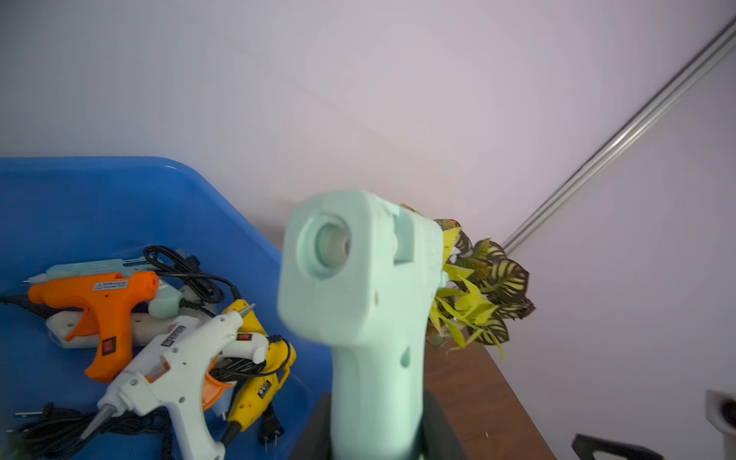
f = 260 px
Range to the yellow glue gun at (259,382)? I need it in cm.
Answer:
about 29.5 centimetres
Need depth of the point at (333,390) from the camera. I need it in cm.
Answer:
about 6.8 centimetres
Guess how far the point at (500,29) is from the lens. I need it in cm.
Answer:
about 38.1 centimetres
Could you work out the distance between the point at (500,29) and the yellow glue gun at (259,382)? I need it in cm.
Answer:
about 55.6 centimetres
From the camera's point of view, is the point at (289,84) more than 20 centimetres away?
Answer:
yes
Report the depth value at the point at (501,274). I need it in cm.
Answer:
about 36.5 centimetres
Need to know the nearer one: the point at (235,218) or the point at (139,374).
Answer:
the point at (139,374)
